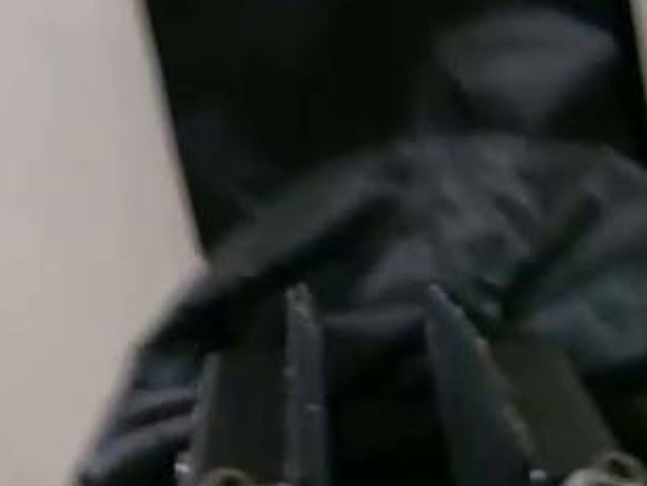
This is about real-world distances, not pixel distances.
The distance of the point at [315, 72] from the point at [262, 193] is about 7 centimeters.
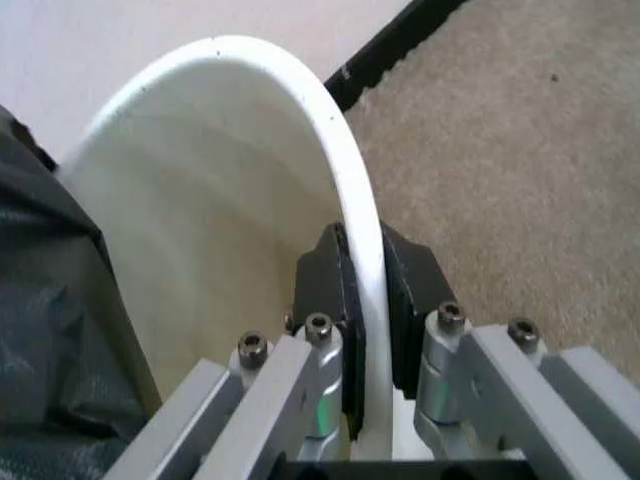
The distance of the point at [195, 72] from the point at [282, 401] is about 15 centimeters.
